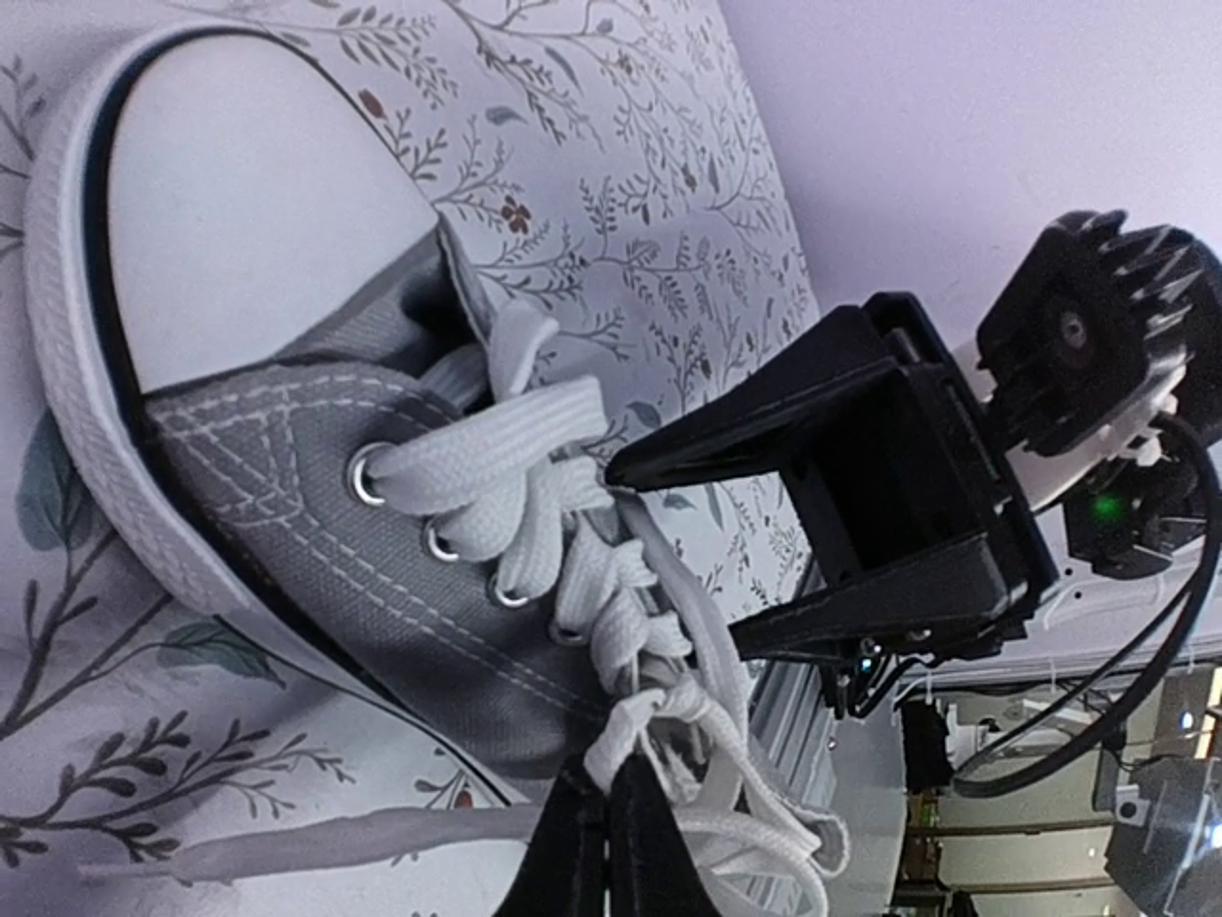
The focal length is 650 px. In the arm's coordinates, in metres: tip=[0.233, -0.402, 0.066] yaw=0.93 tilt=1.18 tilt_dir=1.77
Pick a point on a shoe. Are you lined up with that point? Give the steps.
Shoe: at (302, 419)
Where the gripper would land, going straight down: (498, 764)
Offset right in the picture ≈ -0.047 m
Offset up in the picture ≈ 0.048 m
Picture right, in the arm's axes = (cos(yaw), sin(yaw)) = (cos(0.93), sin(0.93)) = (0.598, 0.802)
Picture up, in the arm's axes = (-sin(yaw), cos(yaw)) = (-0.802, 0.598)
Move = offset right × picture right + offset up × picture up = -0.047 × (0.598, 0.802) + 0.048 × (-0.802, 0.598) = (-0.067, -0.009) m
Goal = tip + move = (0.233, -0.402) + (-0.067, -0.009) = (0.166, -0.411) m
Length of the move = √((-0.067)² + (-0.009)²) = 0.068 m
Lined up (within 0.02 m)? 0.068 ≥ 0.02, so no
